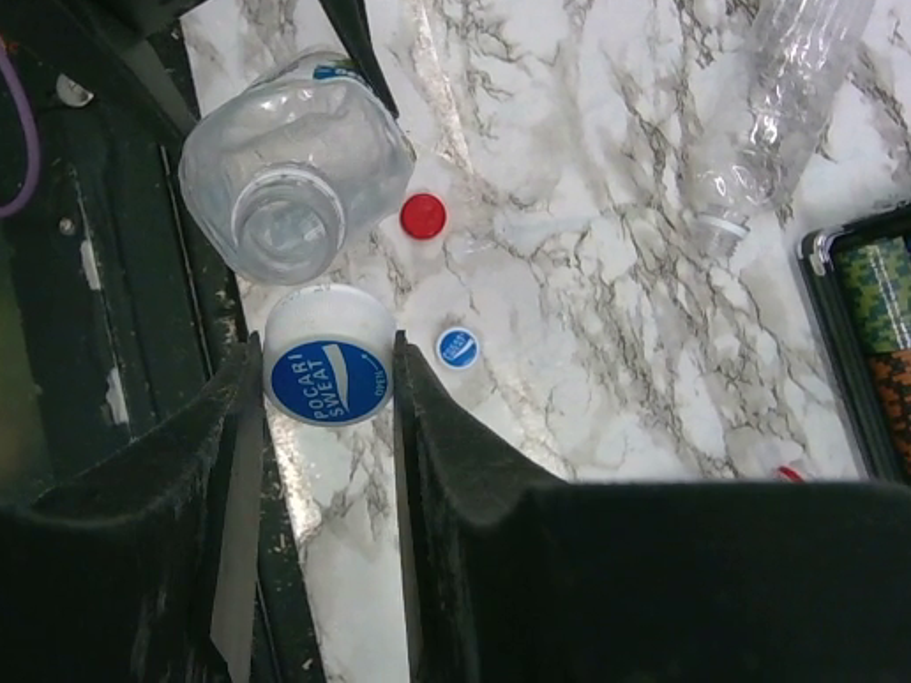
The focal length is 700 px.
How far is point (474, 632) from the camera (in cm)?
5.5
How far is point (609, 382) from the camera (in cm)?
47.5
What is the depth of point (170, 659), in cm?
6.9
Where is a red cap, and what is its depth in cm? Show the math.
Position in the image: (421, 214)
Edge pixels: (399, 216), (445, 216)
Apparent size = 445 − 399 = 46 px
Physical size ≈ 3.1 cm
Distance from the camera = focal length × physical size / apparent size = 700 × 3.1 / 46 = 47.2 cm
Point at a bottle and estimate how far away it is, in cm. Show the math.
Position in the image: (754, 149)
Edge pixels: (733, 69), (829, 111)
Apparent size = √((829 − 733)² + (111 − 69)²) = 105 px
Physical size ≈ 6.9 cm
Distance from the camera = focal length × physical size / apparent size = 700 × 6.9 / 105 = 46.0 cm
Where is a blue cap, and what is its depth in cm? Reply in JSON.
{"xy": [456, 348], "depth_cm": 46.7}
